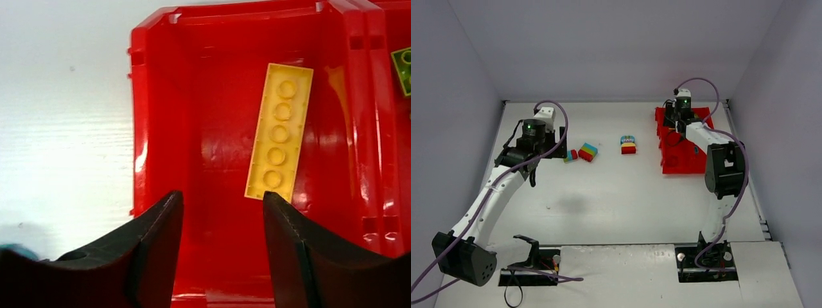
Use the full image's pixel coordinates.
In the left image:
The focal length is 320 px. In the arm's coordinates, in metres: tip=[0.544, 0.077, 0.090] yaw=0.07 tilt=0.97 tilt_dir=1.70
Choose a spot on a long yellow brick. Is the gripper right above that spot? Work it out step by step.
Long yellow brick: at (279, 132)
Spot straight below the gripper: (233, 195)
Offset right in the picture ≈ 0.034 m
Offset up in the picture ≈ 0.043 m
Picture right, in the arm's axes = (cos(yaw), sin(yaw)) = (cos(0.07), sin(0.07)) = (0.998, 0.070)
Picture up, in the arm's axes = (-sin(yaw), cos(yaw)) = (-0.070, 0.998)
Move = offset right · picture right + offset up · picture up = 0.034 · (0.998, 0.070) + 0.043 · (-0.070, 0.998) = (0.031, 0.045) m
Goal = tip + move = (0.544, 0.077) + (0.031, 0.045) = (0.575, 0.122) m
Length of the move = √(0.031² + 0.045²) = 0.055 m
Lined up (within 0.02 m)? 0.055 ≥ 0.02, so no
